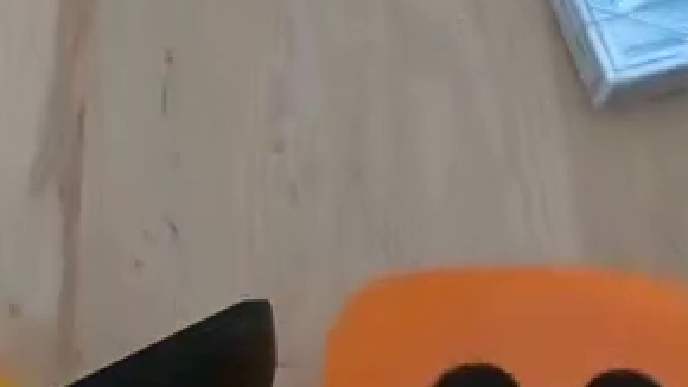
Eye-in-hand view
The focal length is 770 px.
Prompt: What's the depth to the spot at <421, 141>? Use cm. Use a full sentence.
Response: The camera's distance to the spot at <421, 141> comes out to 22.6 cm.

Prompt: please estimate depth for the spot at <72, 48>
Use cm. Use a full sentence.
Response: The spot at <72, 48> is at a depth of 24.4 cm.

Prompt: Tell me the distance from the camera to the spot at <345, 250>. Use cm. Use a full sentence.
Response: The spot at <345, 250> lies at roughly 21.7 cm from the camera.

